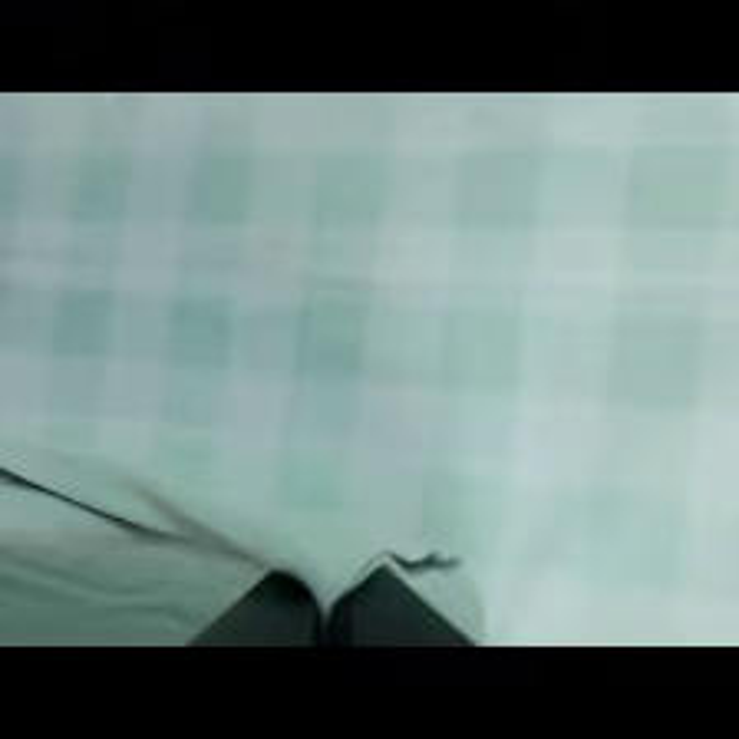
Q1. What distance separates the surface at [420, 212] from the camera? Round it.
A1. About 0.39 metres.

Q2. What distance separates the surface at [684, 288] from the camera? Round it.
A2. About 0.35 metres.

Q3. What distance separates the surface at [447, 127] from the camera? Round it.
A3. About 0.39 metres.

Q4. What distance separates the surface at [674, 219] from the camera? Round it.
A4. About 0.35 metres.

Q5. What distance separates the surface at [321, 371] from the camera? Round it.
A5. About 0.40 metres.

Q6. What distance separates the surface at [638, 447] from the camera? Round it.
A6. About 0.35 metres.

